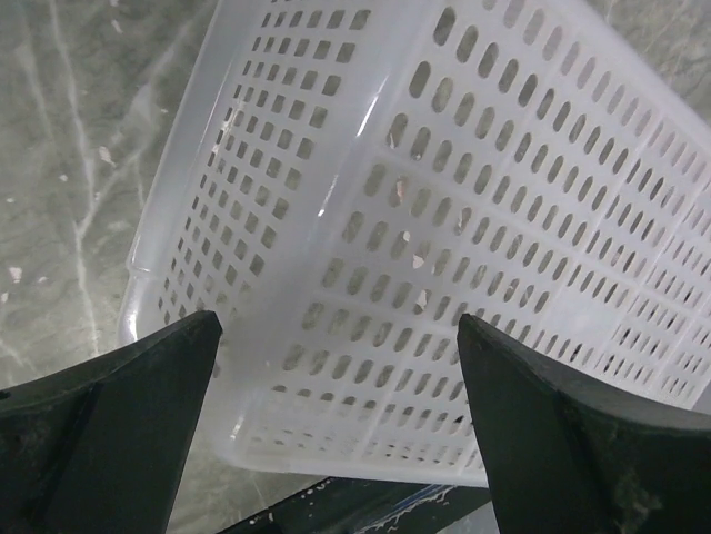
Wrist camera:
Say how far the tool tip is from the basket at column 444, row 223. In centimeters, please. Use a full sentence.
Measured at the fingertips, my distance to the basket at column 444, row 223 is 4.5 centimeters.

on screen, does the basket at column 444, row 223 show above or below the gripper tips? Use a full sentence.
The basket at column 444, row 223 appears above the gripper tips in the 2D image.

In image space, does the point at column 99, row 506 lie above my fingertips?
No.

